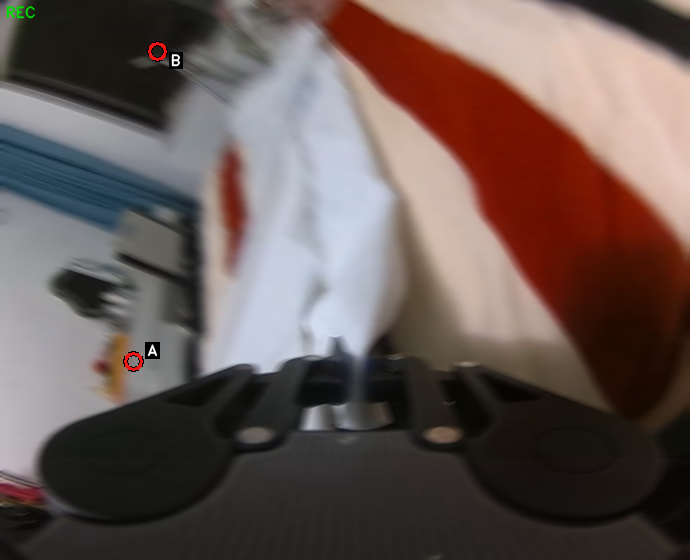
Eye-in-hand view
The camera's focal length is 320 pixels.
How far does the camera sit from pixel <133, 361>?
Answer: Approximately 107 cm
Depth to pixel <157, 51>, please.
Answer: Approximately 127 cm
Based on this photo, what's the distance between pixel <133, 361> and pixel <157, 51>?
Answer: Approximately 165 cm
